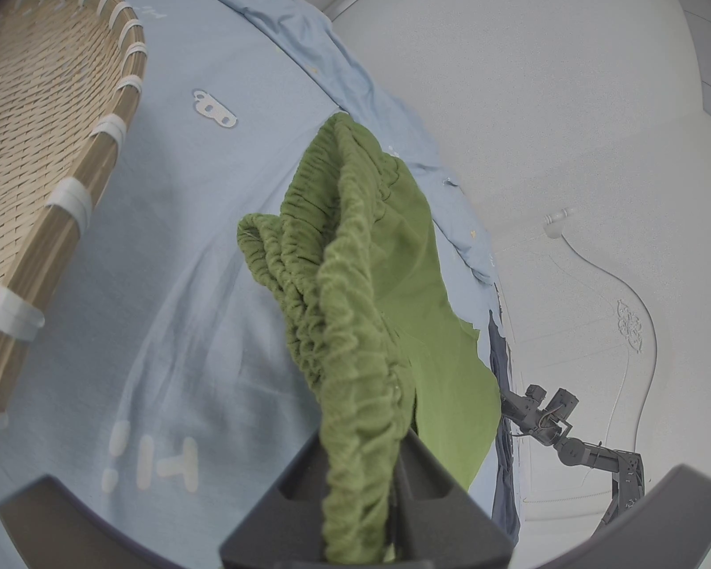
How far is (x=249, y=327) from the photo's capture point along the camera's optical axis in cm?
13.0

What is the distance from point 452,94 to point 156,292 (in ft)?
5.252

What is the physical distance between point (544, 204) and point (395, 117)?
127.1 centimetres

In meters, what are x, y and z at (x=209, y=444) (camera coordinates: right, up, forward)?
(-0.073, -0.078, 0.087)

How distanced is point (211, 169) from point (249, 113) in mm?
100

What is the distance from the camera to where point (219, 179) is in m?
0.144

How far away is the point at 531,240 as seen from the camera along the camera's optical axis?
1048mm

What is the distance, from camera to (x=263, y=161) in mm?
183

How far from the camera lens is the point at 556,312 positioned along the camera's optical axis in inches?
31.41

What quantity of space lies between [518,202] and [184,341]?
1757 millimetres

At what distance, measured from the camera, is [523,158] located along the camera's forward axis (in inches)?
48.61

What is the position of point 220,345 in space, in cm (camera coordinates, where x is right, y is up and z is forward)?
(-7.4, -3.2, 11.2)

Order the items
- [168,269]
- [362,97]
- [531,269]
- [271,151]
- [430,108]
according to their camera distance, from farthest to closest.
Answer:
1. [430,108]
2. [531,269]
3. [362,97]
4. [271,151]
5. [168,269]

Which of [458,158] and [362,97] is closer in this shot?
[362,97]

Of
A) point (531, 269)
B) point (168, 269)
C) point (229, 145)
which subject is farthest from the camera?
point (531, 269)

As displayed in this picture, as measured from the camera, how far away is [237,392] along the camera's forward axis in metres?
0.109

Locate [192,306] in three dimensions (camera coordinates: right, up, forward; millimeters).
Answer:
(-87, -11, 107)

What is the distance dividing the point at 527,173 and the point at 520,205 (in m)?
0.328

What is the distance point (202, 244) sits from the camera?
0.122 m

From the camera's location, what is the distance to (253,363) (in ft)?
0.404

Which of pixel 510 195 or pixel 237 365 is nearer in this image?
pixel 237 365

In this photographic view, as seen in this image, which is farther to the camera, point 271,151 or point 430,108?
point 430,108

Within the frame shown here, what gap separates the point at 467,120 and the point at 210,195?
1.586 m
